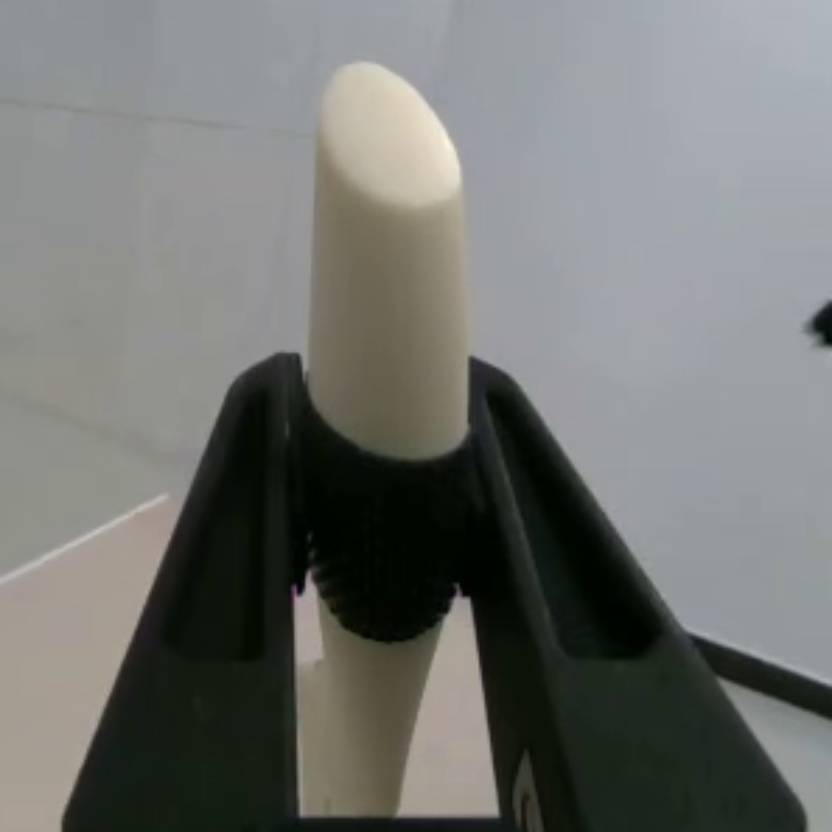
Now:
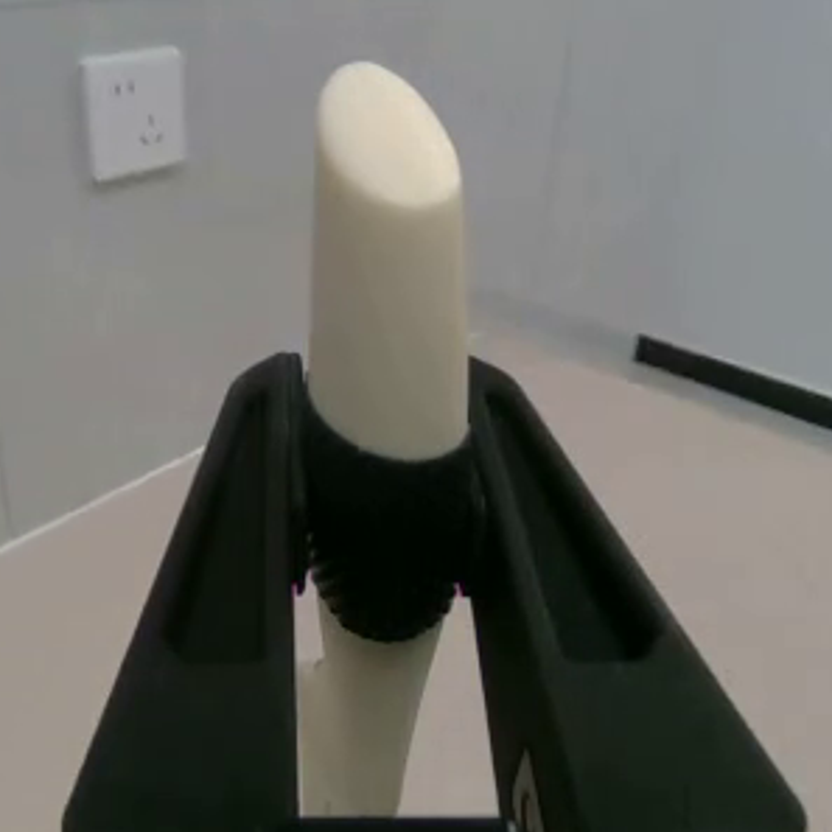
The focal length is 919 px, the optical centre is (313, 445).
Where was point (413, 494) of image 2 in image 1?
on the gripper
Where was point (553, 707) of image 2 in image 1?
on the gripper
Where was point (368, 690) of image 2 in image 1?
on the gripper
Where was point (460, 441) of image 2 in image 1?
on the gripper
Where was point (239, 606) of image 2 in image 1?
on the gripper
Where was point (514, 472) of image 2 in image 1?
on the gripper
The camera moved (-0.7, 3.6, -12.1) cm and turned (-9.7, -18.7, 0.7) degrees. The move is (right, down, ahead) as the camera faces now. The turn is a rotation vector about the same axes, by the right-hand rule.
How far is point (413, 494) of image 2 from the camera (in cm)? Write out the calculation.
Match in image 1: it moves with the camera, so can't triangulate
Depth by eye ~ 9.1 cm
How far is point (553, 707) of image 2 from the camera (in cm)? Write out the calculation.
Match in image 1: it moves with the camera, so can't triangulate
Depth by eye ~ 7.0 cm
